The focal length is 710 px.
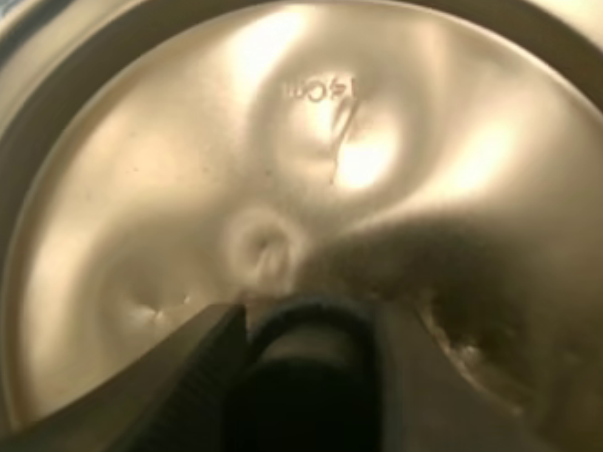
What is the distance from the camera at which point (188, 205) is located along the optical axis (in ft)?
0.454

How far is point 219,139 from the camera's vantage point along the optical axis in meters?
0.135

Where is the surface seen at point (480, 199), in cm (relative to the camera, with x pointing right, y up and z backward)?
(3.3, 0.5, -12.9)

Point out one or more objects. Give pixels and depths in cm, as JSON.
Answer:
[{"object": "gold lid", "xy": [392, 159], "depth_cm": 13.1}]

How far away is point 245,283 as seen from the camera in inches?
5.41

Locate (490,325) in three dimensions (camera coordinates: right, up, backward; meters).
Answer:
(0.036, -0.019, -0.134)

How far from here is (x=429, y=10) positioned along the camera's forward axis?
0.128 metres

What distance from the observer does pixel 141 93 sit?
13.8 cm

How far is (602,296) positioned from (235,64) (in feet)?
0.267

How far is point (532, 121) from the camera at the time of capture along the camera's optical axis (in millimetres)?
127

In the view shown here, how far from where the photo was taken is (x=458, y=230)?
5.15 inches

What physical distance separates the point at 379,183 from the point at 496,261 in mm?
26

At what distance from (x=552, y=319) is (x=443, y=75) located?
0.165ft

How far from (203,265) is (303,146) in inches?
1.17

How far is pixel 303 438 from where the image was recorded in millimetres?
120
